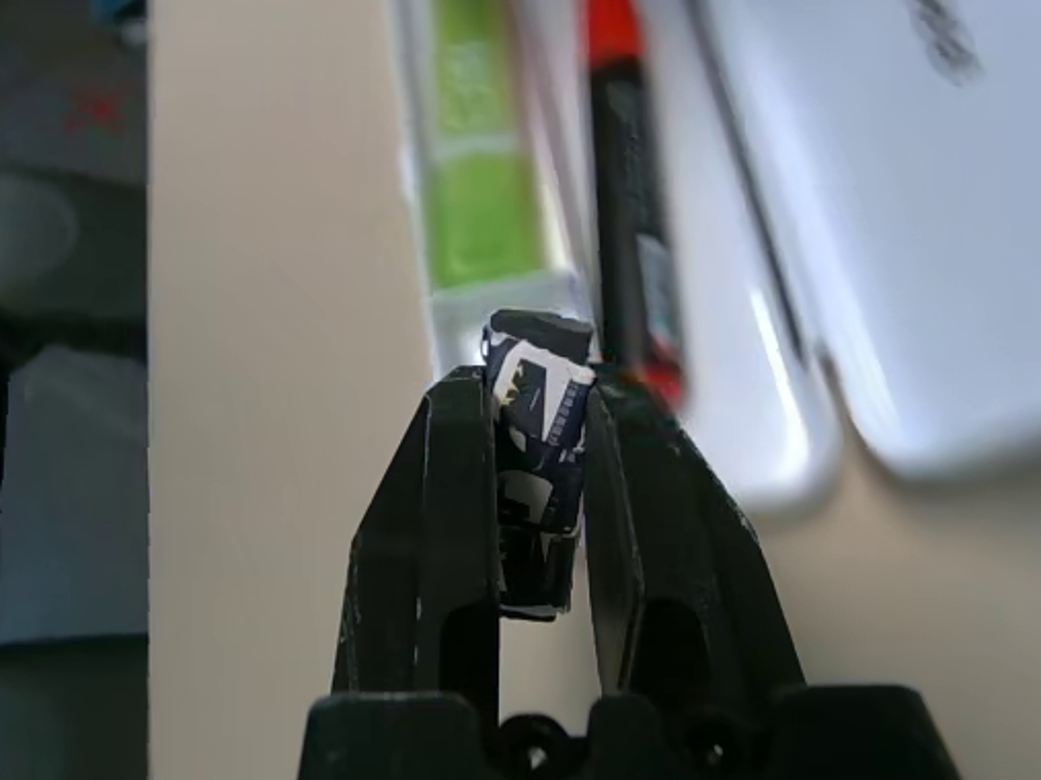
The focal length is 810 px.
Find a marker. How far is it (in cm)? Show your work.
Location: (639, 302)
Endpoints: (597, 197), (660, 190)
Apparent span = √((660 - 597)² + (197 - 190)²) = 63 px
True span ≈ 1.5 cm
Distance from the camera = focal length · true span / apparent span = 810 · 1.5 / 63 = 19.3 cm
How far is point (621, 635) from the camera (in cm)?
8.3
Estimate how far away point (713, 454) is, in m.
0.176
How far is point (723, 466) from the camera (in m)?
0.174
